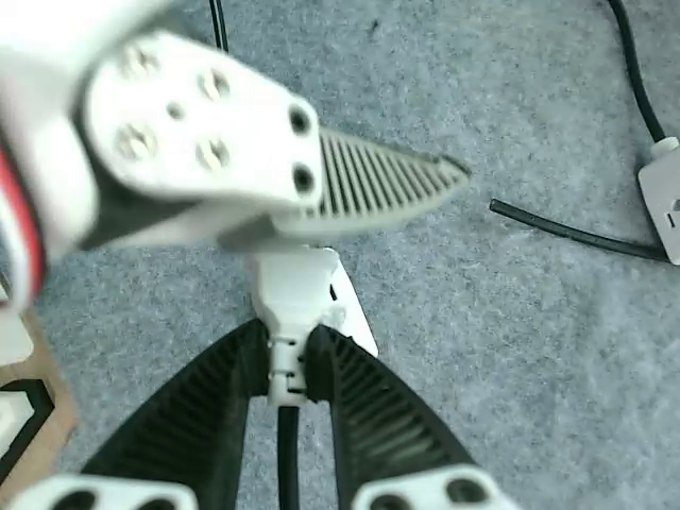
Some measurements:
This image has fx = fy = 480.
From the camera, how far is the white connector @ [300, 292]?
It's about 13.2 cm away.
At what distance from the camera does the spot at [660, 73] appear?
It's roughly 28.3 cm from the lens.
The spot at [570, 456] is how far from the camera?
Maybe 22.2 cm.
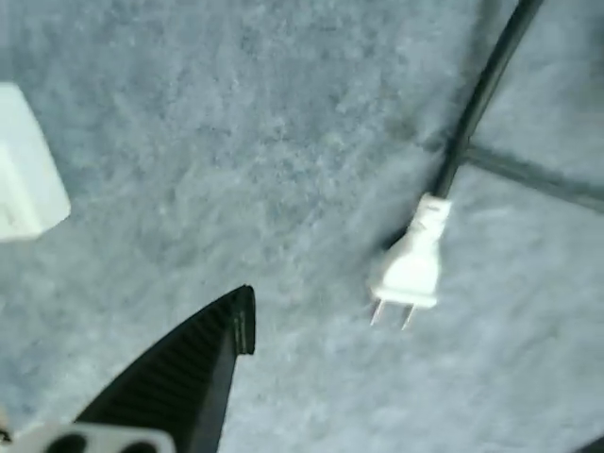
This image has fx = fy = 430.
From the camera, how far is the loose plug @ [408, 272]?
It's about 16.9 cm away.
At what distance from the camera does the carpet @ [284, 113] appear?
It's roughly 15.2 cm from the lens.
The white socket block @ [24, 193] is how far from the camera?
Maybe 15.8 cm.
